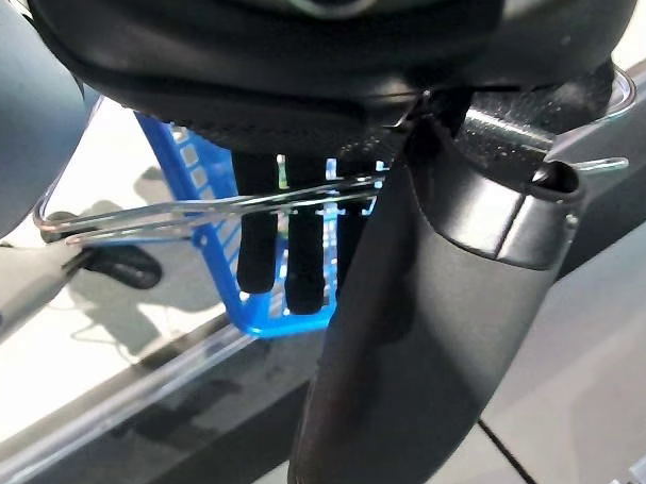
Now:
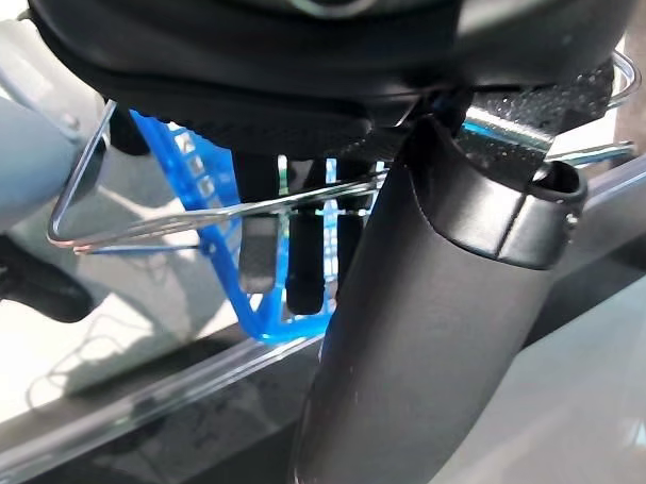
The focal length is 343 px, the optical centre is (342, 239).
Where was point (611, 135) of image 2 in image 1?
out of view
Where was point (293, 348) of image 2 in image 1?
hidden
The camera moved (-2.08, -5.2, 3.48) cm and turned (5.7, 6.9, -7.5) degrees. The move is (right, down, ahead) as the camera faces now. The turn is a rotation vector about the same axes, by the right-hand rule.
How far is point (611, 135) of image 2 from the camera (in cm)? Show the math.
In image 1: out of view, so can't triangulate
Depth by eye ≈ 79.3 cm
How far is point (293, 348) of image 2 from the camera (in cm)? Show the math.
In image 1: hidden, so can't triangulate
Depth by eye ≈ 52.9 cm
